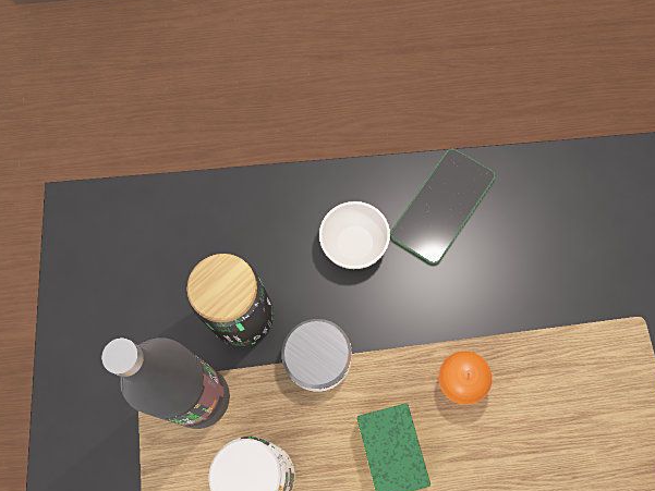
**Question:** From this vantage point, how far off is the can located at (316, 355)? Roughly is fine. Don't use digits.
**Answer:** thirty-four inches

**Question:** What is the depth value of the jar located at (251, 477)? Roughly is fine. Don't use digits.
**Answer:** twenty-nine inches

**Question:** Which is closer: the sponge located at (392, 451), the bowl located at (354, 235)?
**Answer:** the sponge

